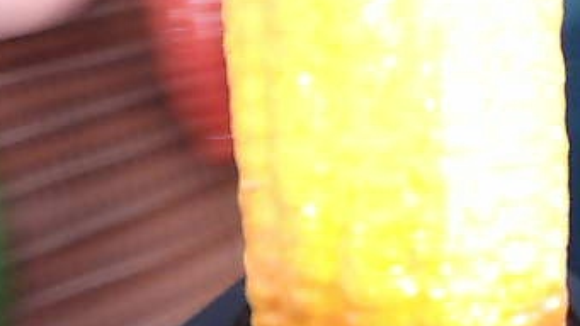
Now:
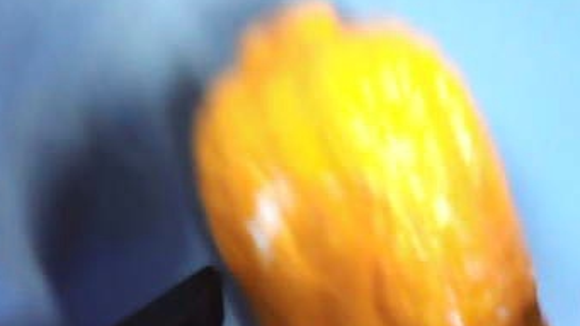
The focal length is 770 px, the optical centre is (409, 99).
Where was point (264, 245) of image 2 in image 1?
moved
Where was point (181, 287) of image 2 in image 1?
on the gripper
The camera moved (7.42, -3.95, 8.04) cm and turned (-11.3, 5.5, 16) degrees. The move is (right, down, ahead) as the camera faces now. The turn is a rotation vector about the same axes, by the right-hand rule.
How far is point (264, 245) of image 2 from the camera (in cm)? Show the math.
Same point in image 1: it moved, so can't triangulate
Estimated depth ≈ 11.5 cm
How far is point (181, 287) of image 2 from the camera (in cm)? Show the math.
Same point in image 1: it moves with the camera, so can't triangulate
Estimated depth ≈ 11.2 cm
